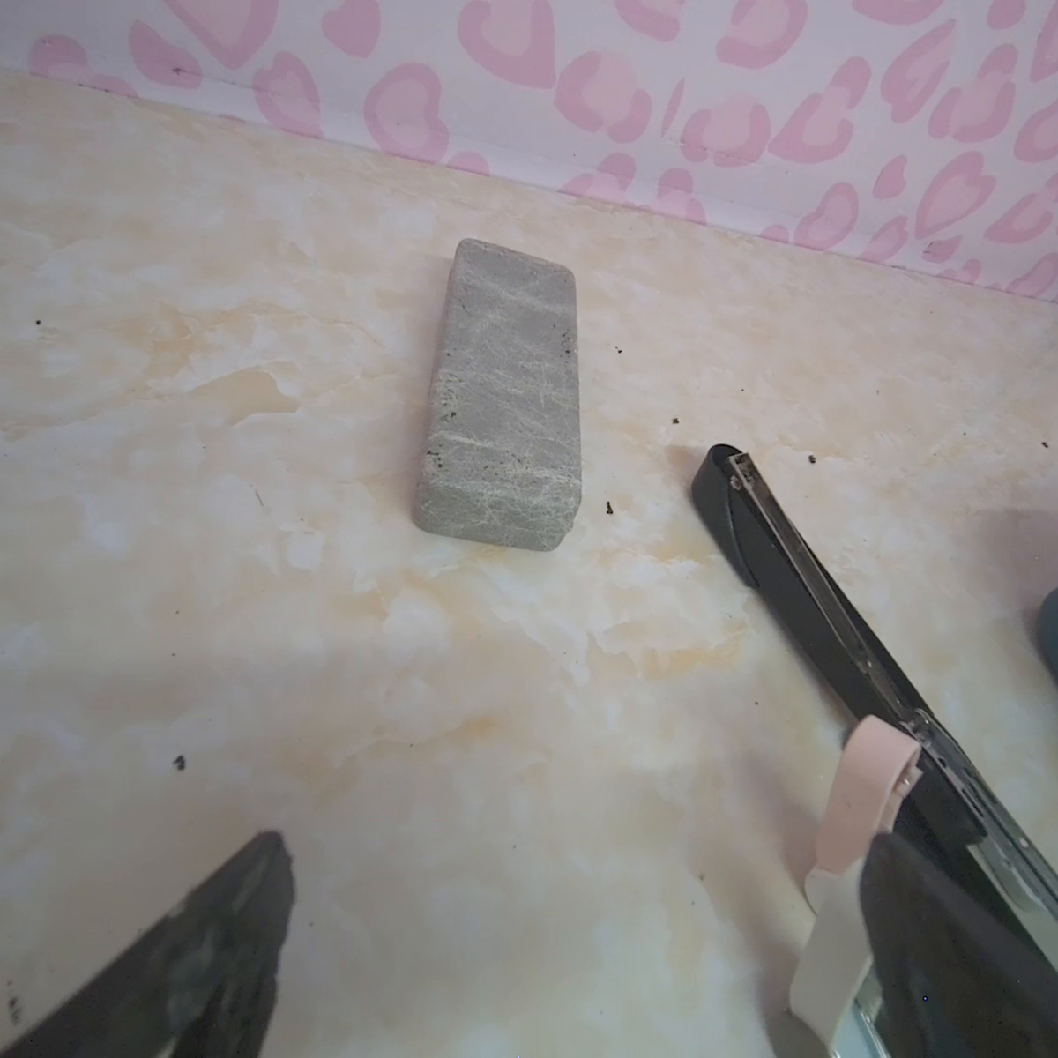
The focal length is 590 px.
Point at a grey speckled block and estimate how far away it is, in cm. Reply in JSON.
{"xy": [501, 468], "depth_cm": 23.6}
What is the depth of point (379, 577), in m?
0.233
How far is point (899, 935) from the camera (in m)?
0.083
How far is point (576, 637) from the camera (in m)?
0.246
